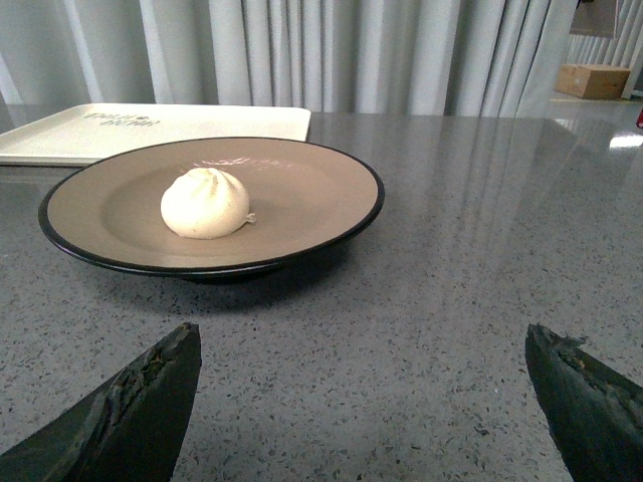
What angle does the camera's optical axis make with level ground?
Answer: 29°
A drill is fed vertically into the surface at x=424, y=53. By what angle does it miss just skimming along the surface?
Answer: 3°
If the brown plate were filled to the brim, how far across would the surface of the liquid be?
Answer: 20 centimetres
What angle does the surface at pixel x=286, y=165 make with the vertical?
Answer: 52°
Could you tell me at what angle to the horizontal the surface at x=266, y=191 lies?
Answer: 13°
